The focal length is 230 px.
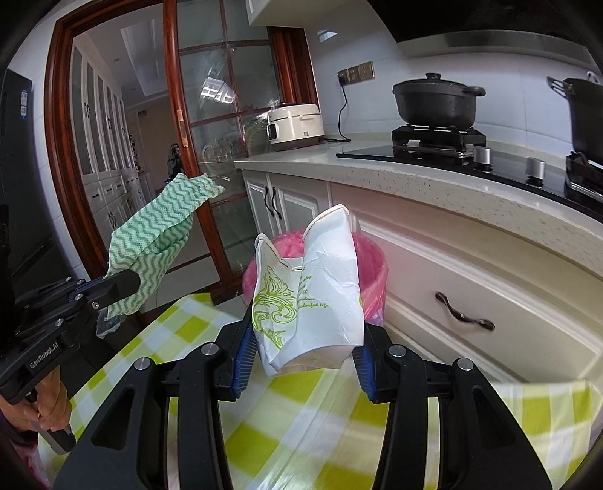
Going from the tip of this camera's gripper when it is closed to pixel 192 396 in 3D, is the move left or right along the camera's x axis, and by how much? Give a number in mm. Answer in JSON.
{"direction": "left", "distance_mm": 34}

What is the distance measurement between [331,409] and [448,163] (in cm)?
42.5

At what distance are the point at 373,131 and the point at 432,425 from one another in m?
1.14

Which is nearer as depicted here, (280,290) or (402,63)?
(280,290)

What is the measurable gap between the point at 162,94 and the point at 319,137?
14.868 feet

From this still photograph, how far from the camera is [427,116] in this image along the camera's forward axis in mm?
419

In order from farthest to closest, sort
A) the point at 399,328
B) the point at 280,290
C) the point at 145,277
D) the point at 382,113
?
the point at 382,113 → the point at 399,328 → the point at 145,277 → the point at 280,290

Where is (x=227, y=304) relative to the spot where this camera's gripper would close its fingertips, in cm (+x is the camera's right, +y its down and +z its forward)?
(-48.6, 31.7, 126.6)

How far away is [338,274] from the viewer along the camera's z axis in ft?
0.34

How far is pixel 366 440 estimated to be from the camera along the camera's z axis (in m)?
0.18

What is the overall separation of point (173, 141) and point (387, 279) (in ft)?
17.41

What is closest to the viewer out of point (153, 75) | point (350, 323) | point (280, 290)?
point (350, 323)

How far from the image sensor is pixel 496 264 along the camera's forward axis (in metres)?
0.24

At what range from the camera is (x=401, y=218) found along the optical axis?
37.8 cm

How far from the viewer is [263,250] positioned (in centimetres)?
13.2

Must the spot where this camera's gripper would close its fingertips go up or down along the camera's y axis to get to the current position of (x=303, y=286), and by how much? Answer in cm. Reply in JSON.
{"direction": "up", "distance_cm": 2.1}

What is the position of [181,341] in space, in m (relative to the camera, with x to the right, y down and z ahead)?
(-0.215, 0.163, 0.348)

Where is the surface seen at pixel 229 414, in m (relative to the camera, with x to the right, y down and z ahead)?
(-0.092, 0.207, 0.226)

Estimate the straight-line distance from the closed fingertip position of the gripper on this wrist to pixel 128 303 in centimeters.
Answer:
13.7

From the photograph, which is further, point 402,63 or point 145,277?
point 402,63

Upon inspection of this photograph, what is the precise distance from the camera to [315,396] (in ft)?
0.79

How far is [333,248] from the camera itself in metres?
0.11

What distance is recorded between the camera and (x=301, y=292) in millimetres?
96

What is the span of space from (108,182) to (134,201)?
34.29 inches

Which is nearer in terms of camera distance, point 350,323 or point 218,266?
point 350,323

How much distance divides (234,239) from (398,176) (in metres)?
1.26

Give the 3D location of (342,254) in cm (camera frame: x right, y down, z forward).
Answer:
(1.9, 0.3, 11.2)
